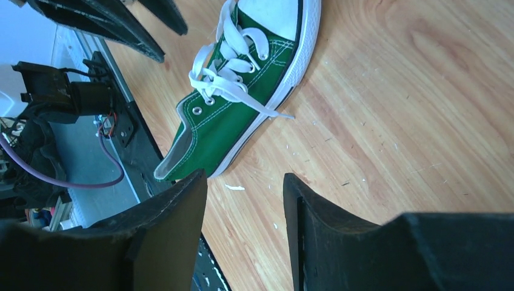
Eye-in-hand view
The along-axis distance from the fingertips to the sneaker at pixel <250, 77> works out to 121 millimeters.
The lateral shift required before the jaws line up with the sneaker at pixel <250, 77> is 2 millimeters right.
